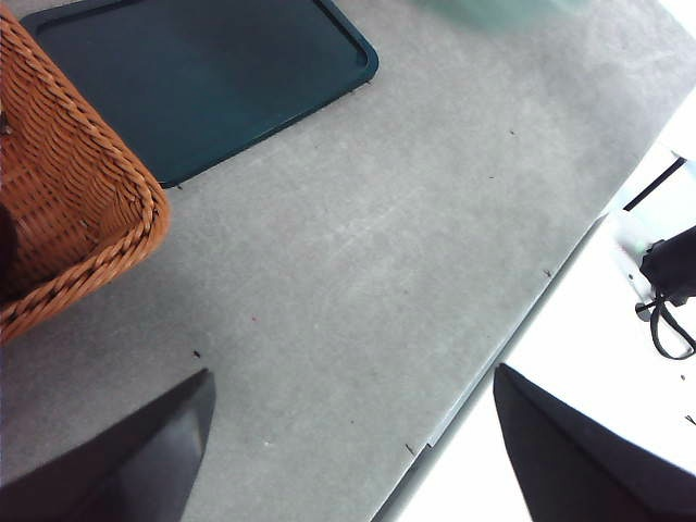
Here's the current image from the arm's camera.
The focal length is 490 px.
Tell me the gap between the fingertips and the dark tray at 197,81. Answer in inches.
13.7

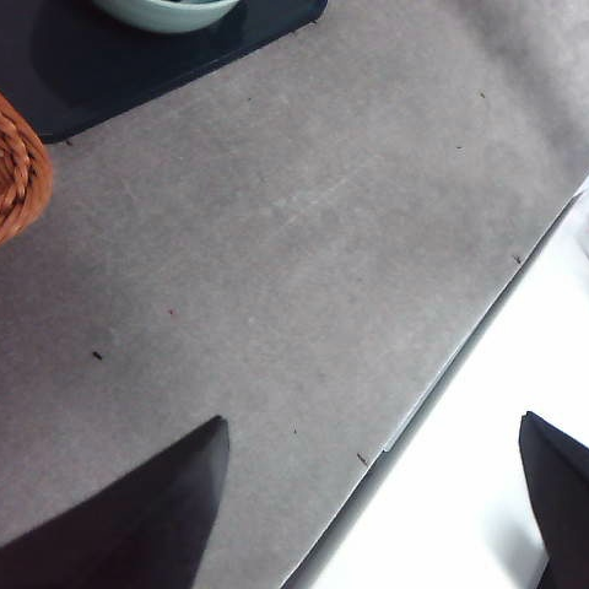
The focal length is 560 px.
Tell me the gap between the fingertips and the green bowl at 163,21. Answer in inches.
12.6

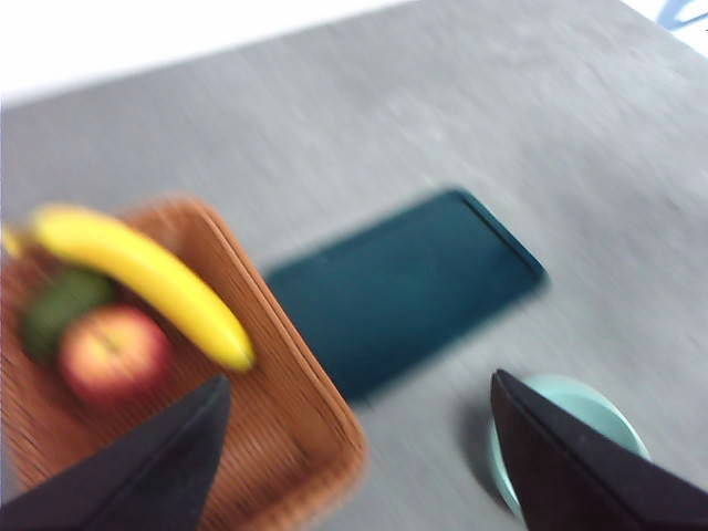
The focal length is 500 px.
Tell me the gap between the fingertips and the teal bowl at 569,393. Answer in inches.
14.6

